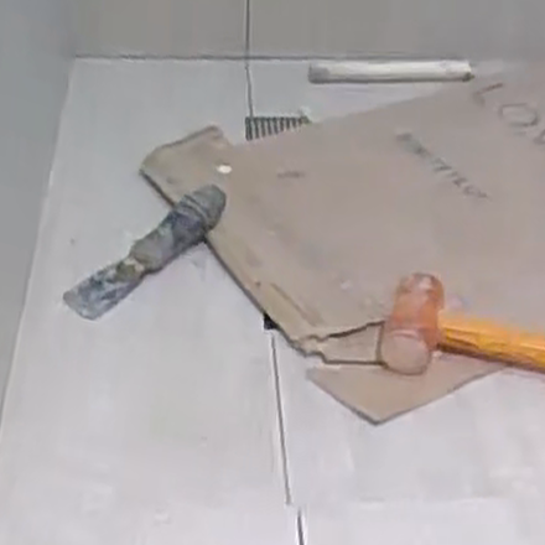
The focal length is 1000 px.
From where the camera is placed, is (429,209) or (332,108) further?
(332,108)

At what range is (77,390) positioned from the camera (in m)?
0.892

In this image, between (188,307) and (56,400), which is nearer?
(56,400)

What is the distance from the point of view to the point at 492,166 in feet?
3.819

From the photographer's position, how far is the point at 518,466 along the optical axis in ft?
2.743

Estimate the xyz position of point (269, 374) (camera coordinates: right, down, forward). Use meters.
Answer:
(-0.003, 0.093, 0.917)

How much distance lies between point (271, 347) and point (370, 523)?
10.37 inches

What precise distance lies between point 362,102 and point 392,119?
48mm

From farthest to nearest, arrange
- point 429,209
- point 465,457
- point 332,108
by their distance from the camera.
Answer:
1. point 332,108
2. point 429,209
3. point 465,457

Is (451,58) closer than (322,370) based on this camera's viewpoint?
No

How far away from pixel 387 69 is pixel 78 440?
2.318 ft

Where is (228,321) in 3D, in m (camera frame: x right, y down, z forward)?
(-0.042, 0.047, 0.967)

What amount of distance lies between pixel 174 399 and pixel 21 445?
0.137 metres

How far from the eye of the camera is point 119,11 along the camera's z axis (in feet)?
4.658

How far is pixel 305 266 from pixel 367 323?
10.0 cm

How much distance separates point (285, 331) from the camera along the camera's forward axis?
3.122 feet

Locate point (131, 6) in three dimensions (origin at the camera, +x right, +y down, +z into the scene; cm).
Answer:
(-19.7, -37.2, 139.7)

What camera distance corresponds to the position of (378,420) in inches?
34.47

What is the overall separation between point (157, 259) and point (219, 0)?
464 millimetres

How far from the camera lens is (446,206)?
3.656 feet

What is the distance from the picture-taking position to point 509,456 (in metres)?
0.844

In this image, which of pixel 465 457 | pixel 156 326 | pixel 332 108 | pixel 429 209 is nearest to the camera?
pixel 465 457

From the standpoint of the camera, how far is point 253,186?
1.121 m
